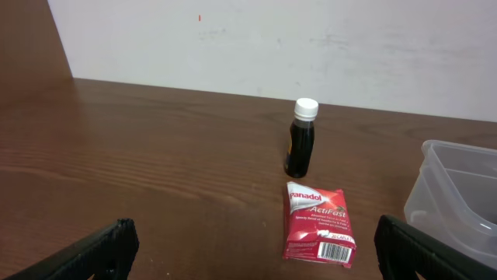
### Scanning this photo from bottom to top, which do you reach first, the bottle near (300,144) or the packet near (318,229)?
the packet

### If you crop this photo a little at a time from the top edge, which of the bottle near (300,144) or the packet near (318,229) gets cut off first?
the bottle

